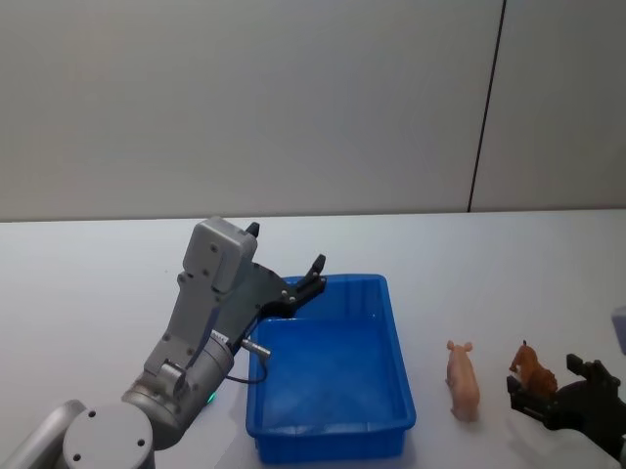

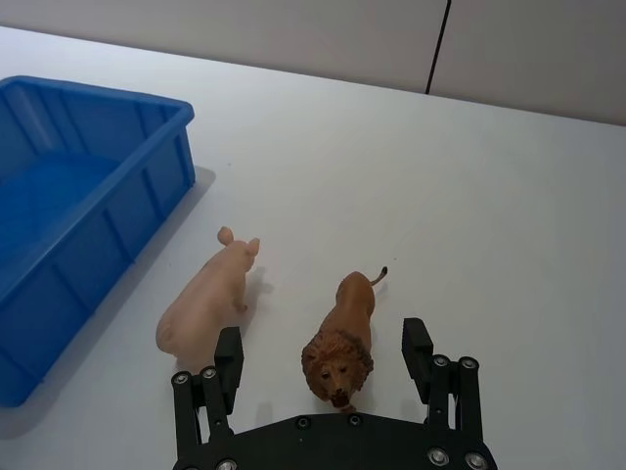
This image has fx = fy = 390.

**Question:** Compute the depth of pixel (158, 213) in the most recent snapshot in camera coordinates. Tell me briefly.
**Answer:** Estimated at 30.6 centimeters.

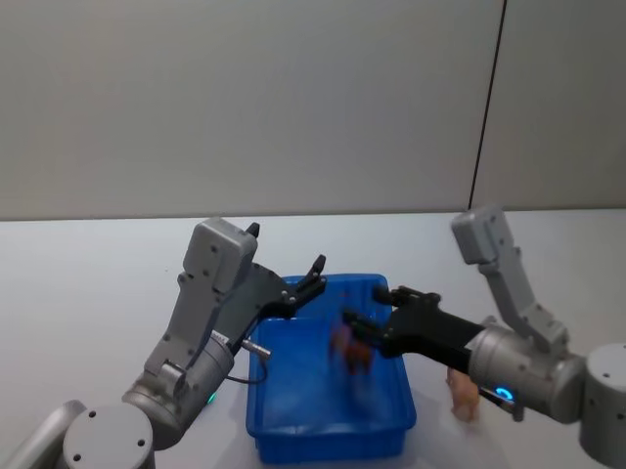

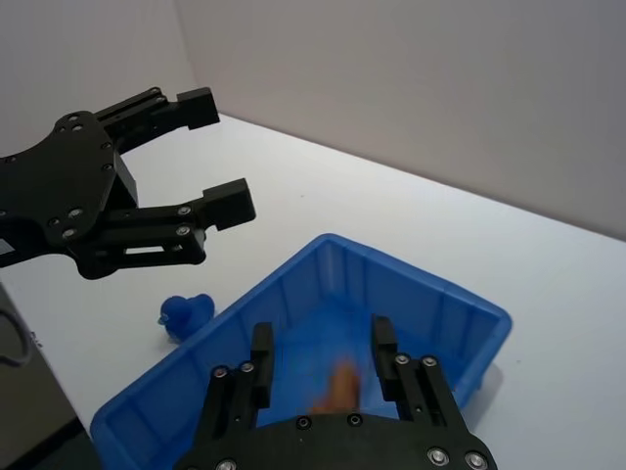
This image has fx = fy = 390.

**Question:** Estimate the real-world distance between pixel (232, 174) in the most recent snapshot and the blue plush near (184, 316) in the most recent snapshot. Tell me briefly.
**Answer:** Approximately 30.9 centimeters.

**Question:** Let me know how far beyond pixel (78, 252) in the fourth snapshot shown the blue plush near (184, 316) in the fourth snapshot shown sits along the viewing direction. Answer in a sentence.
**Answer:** I'd say 20.0 centimeters.

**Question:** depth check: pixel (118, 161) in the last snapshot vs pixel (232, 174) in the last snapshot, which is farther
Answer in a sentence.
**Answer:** Pixel (232, 174) in the last snapshot is the more distant one.

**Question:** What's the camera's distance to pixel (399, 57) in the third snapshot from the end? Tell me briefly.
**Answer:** Looks like 48.0 centimeters.

